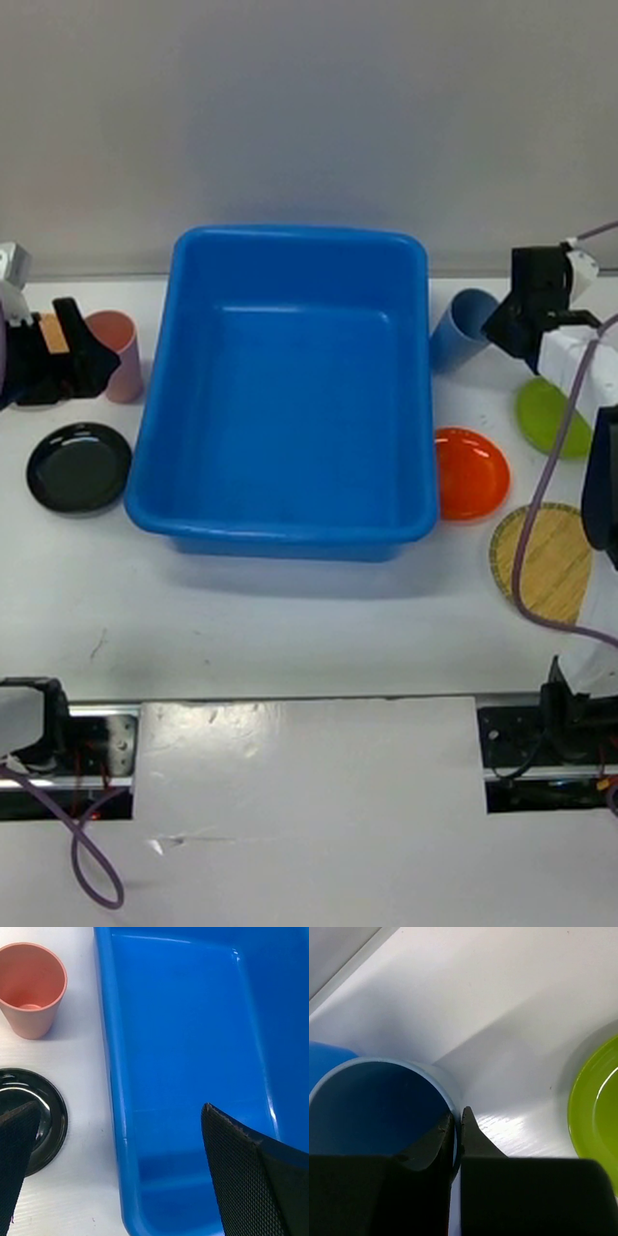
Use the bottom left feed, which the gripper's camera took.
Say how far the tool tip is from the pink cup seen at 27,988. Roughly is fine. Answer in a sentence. I'd put it at 311 millimetres.
